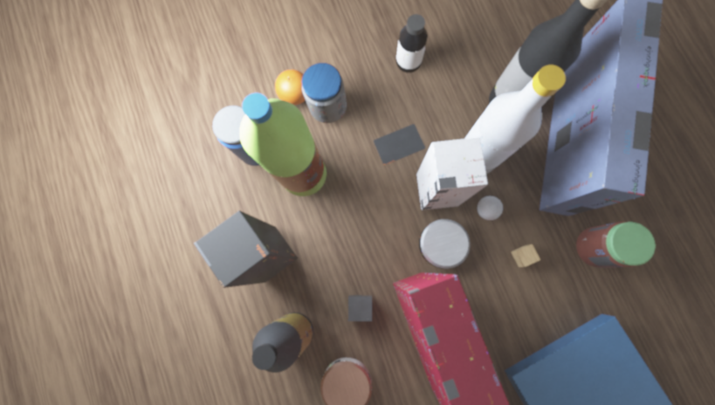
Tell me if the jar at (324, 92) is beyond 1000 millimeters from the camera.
no
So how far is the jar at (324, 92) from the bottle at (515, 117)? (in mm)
306 millimeters
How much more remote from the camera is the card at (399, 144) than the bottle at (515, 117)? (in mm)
233 millimeters
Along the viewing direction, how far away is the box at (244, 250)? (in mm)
509 millimeters
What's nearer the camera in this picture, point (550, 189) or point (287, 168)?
point (287, 168)
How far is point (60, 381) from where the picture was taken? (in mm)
685 millimeters
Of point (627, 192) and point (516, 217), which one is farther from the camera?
point (516, 217)
